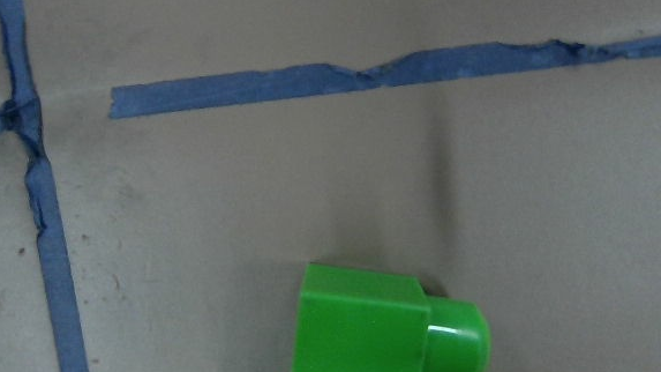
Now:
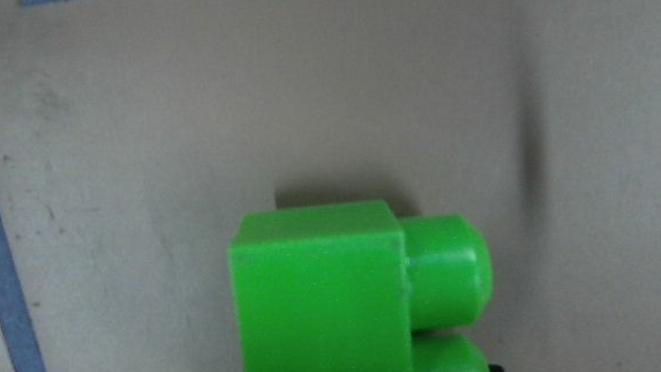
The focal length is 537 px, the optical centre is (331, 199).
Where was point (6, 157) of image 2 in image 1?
[84, 236]
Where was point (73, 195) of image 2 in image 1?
[137, 269]
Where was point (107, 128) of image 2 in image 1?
[171, 216]
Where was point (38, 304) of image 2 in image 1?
[97, 361]
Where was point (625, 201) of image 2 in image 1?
[591, 287]
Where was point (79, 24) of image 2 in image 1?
[155, 134]
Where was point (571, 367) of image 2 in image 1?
out of view
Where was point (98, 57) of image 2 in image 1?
[169, 159]
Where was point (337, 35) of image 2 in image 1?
[360, 149]
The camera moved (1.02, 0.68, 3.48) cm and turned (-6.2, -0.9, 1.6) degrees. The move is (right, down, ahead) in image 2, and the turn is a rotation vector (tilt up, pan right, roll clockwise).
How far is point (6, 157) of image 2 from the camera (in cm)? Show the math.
Same point in image 1: (84, 236)
Lens distortion: small
Without the rotation = (84, 236) rotated by (6.2, 0.9, -1.6) degrees = (95, 184)
Shift in x = 95 - 6 = 89 px
Pixels from centre = 95 - 331 = -236 px
Depth = (focal length * move right - pixels from centre * move ahead) / shift = (537 * 1.02 - (-236) * 3.48) / 89 = (547.74 - (-821.28)) / 89 = 1369.02 / 89 = 15.4 cm
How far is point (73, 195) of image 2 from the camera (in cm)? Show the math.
Same point in image 1: (137, 269)
Lens distortion: small
Without the rotation = (137, 269) rotated by (6.2, 0.9, -1.6) degrees = (149, 215)
Shift in x = 149 - 73 = 76 px
Pixels from centre = 149 - 331 = -182 px
Depth = (focal length * move right - pixels from centre * move ahead) / shift = (537 * 1.02 - (-182) * 3.48) / 76 = (547.74 - (-633.36)) / 76 = 1181.1 / 76 = 15.5 cm
